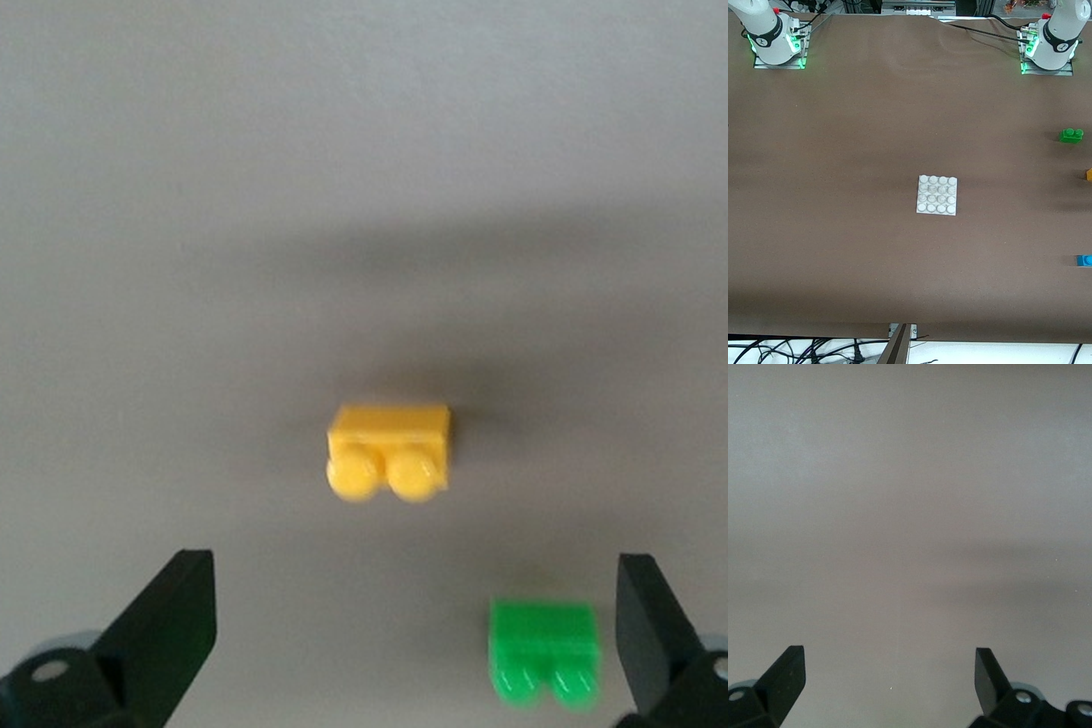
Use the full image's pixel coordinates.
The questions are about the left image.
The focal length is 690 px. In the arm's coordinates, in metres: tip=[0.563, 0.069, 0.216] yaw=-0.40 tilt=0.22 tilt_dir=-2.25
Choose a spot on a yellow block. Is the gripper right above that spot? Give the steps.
Yellow block: pixel (391, 451)
Spot straight below the gripper: (466, 301)
Error right in the picture ≈ -0.039 m
Error up in the picture ≈ -0.071 m
Picture right, in the arm's axes = (cos(yaw), sin(yaw)) = (cos(-0.40), sin(-0.40)) = (0.921, -0.389)
Picture up, in the arm's axes = (-sin(yaw), cos(yaw)) = (0.389, 0.921)
Move = error right * picture right + error up * picture up = -0.039 * (0.921, -0.389) + (-0.071) * (0.389, 0.921) = (-0.064, -0.050) m
New position = tip + move = (0.563, 0.069) + (-0.064, -0.050) = (0.499, 0.019) m
Distance to move = sqrt((-0.064)^2 + (-0.050)^2) = 0.081 m
Lined up (within 0.02 m)? 0.081 >= 0.02, so no
